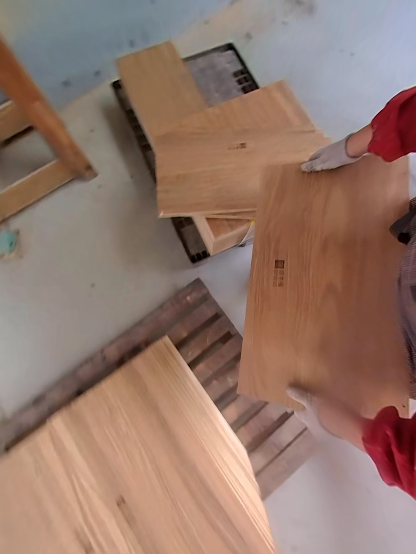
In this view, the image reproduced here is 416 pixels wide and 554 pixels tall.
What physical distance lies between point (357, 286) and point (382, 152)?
0.28m

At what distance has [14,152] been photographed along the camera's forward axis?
3.835 ft

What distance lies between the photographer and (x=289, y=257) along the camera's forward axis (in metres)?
0.52

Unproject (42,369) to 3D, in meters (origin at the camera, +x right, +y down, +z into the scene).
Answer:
(-0.978, 0.547, 1.145)

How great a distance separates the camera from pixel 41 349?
1.16m

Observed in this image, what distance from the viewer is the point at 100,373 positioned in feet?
2.93

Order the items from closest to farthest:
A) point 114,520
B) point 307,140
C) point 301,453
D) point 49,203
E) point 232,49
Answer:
point 114,520 → point 307,140 → point 301,453 → point 49,203 → point 232,49

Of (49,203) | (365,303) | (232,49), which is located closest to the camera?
(365,303)

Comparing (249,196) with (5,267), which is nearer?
(249,196)

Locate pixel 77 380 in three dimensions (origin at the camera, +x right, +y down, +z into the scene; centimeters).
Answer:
(-59.3, 47.2, 88.3)

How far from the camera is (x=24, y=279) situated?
1.17 m

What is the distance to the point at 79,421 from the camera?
547mm

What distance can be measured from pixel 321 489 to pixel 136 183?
2037 millimetres

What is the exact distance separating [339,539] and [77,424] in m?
1.37

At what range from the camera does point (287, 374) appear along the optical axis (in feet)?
1.51

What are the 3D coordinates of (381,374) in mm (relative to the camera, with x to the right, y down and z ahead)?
(355, 200, 405)

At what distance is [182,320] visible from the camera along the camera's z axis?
96.5cm

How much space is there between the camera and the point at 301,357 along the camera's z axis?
1.516ft

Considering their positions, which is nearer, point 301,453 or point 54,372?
point 301,453

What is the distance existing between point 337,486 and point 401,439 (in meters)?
1.28

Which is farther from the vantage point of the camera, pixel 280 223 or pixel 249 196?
pixel 249 196

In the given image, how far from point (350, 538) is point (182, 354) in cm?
120.1

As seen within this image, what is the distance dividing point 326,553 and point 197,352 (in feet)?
3.63
